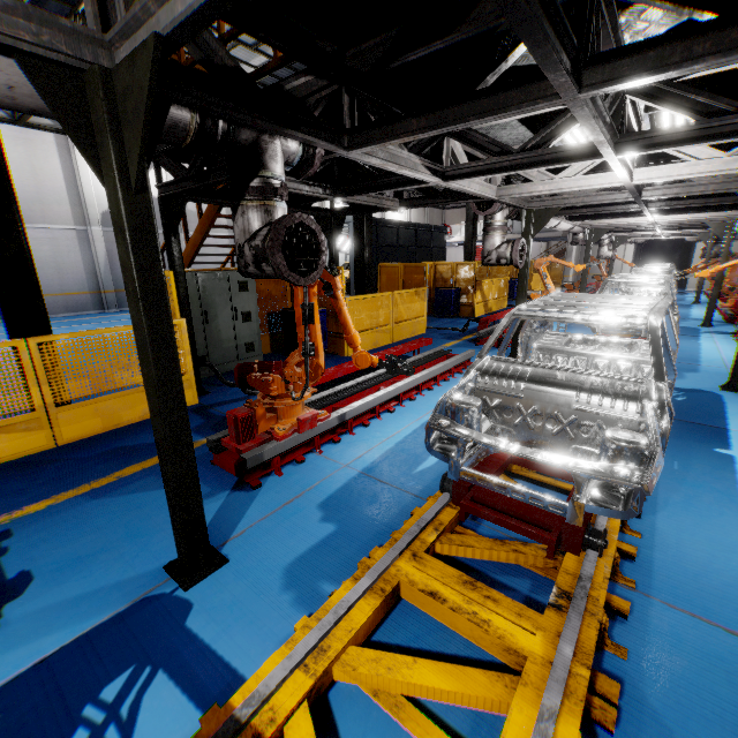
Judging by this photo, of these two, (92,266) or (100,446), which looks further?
(92,266)

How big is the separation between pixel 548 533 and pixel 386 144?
3543 millimetres

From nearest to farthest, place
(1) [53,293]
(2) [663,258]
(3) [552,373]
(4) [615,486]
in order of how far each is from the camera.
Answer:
1. (4) [615,486]
2. (3) [552,373]
3. (1) [53,293]
4. (2) [663,258]

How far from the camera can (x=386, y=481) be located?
4.14 m

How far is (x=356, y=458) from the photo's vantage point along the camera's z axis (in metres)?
4.62

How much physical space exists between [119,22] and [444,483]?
3814 millimetres

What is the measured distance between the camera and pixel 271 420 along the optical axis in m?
4.45

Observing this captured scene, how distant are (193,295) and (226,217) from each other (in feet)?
7.01

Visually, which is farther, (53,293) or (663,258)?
(663,258)

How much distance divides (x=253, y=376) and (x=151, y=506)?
1655 mm

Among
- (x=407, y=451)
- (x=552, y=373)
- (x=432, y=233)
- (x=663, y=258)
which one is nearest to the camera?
(x=552, y=373)

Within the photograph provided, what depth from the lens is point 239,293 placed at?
27.1 feet

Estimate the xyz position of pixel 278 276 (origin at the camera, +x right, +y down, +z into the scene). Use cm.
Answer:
(-76, -78, 309)

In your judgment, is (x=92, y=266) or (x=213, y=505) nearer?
(x=213, y=505)

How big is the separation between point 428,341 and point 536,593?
20.2ft

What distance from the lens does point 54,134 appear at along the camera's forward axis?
16.4 m

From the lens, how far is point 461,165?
4.89 metres

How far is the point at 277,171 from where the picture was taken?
3.20m

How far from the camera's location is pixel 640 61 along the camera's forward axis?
2.21 m

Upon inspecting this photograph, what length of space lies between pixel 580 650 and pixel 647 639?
2.20 feet

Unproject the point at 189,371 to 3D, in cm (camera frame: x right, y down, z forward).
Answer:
(-308, 5, 633)

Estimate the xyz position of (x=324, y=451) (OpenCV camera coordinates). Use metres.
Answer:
(-0.58, 1.07, 4.81)

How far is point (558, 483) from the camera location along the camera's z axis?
155 inches
